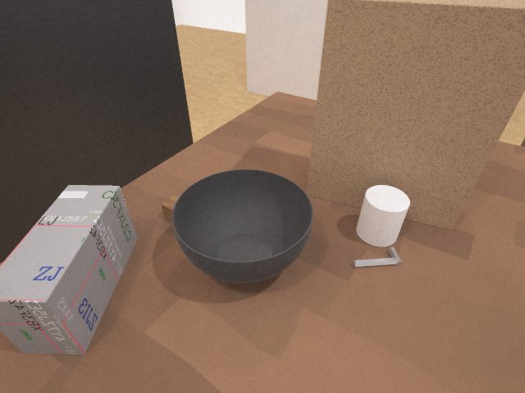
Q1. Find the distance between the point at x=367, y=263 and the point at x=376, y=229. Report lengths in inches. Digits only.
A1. 1.5

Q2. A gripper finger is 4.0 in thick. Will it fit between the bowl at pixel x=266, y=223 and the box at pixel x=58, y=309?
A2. nope

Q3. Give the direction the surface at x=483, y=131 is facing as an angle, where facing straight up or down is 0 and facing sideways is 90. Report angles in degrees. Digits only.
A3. 90

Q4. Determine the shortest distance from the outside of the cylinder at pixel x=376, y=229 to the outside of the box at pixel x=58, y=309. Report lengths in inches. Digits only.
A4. 9.8

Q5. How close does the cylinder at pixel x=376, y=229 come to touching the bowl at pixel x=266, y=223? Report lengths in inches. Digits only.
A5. 2.6

